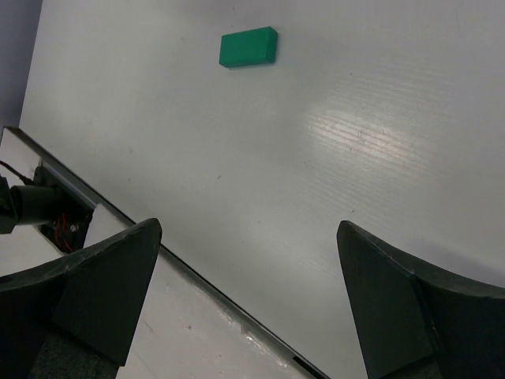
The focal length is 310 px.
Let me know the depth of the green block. 29.5 cm
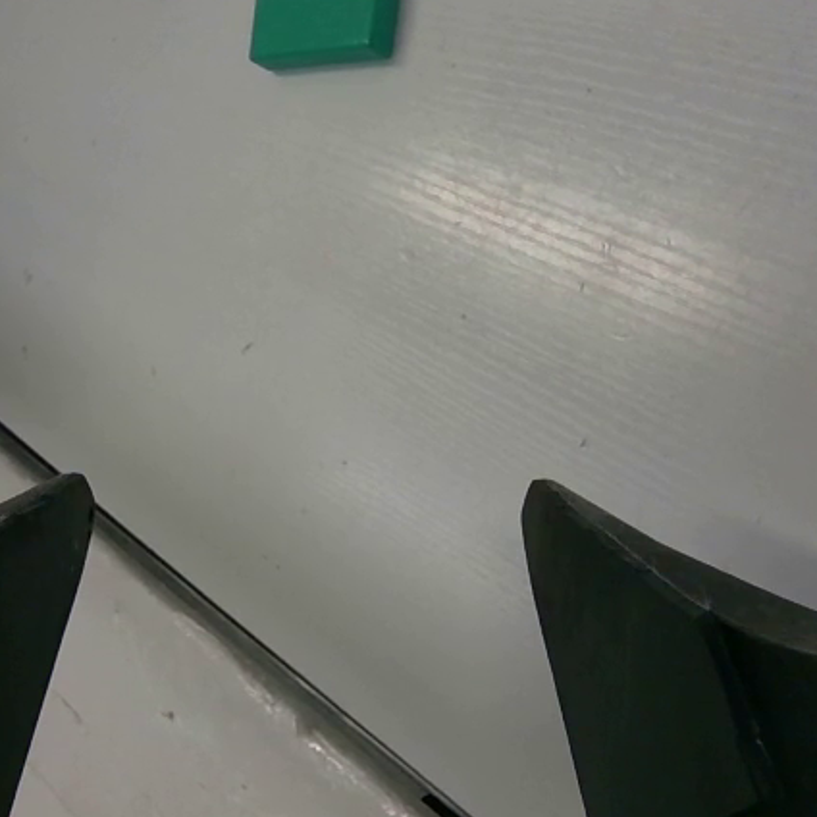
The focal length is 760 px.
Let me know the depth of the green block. 28.0 cm
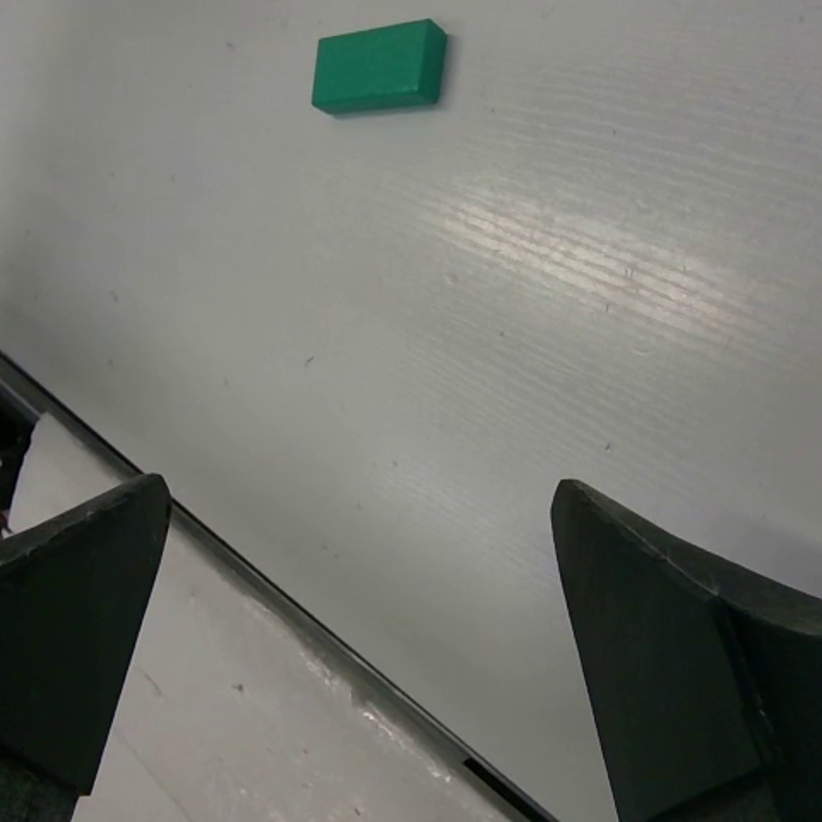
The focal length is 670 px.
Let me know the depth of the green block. 27.8 cm
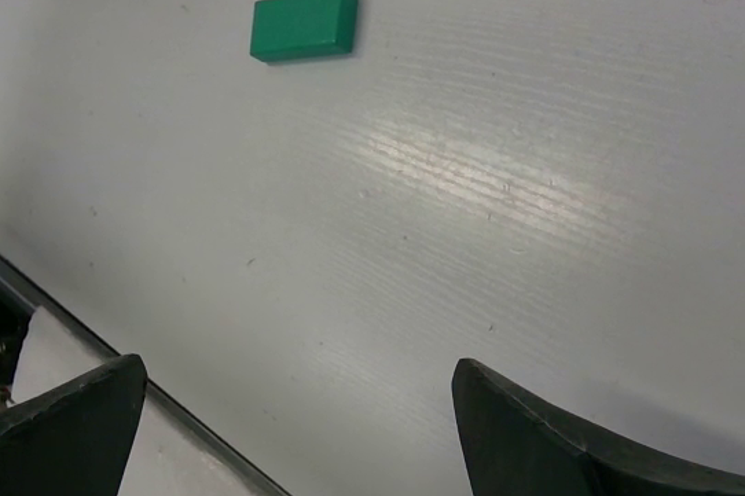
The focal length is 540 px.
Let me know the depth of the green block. 27.8 cm
